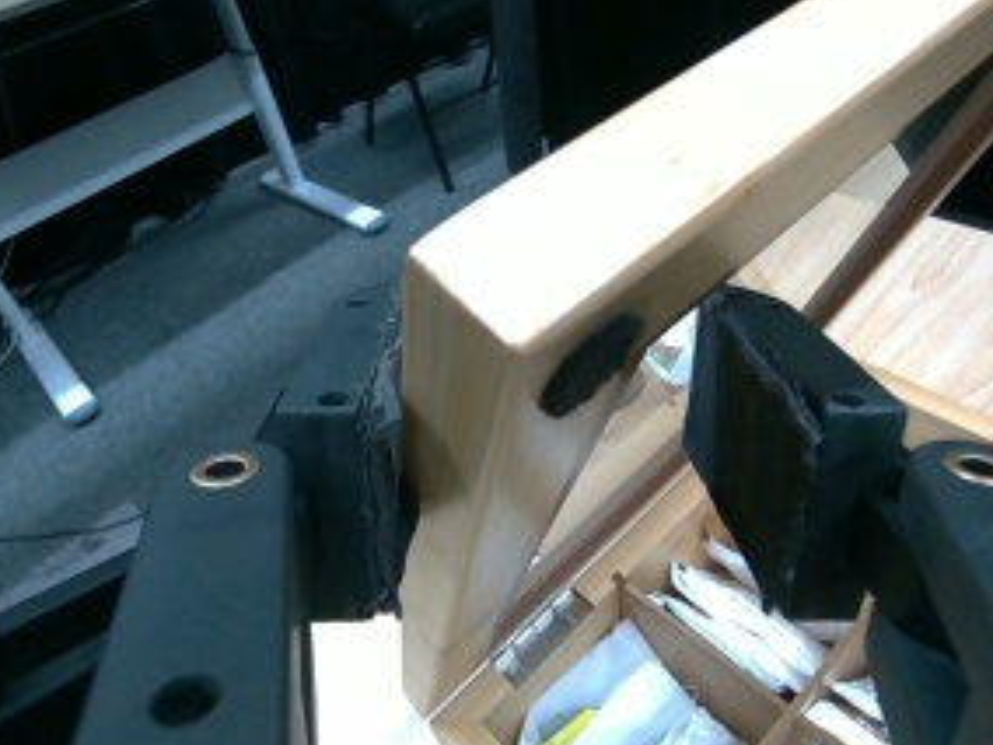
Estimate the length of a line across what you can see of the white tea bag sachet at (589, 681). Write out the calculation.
Physical span ≈ 5.4 cm
Opposite edges: (519, 739), (641, 639)
Span in the image = √((641 - 519)² + (739 - 639)²) = 158 px
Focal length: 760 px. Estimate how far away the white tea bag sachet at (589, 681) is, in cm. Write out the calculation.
Distance = focal length × physical span / span in the image = 760 × 5.4 / 158 = 26.0 cm
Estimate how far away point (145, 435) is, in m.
1.478
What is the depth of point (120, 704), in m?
0.049
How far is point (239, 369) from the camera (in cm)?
158.5
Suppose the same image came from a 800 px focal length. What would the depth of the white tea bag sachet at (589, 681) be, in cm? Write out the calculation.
Distance = focal length × physical span / span in the image = 800 × 5.4 / 158 = 27.3 cm
